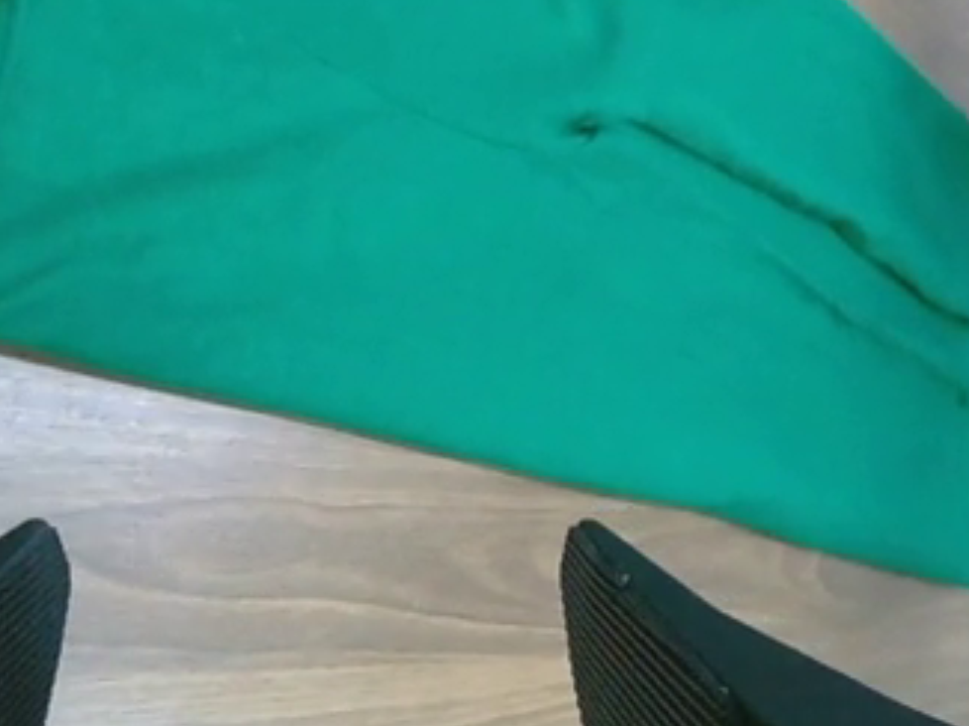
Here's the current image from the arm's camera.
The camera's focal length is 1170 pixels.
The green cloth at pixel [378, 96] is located 20 cm from the end effector's fingertips.
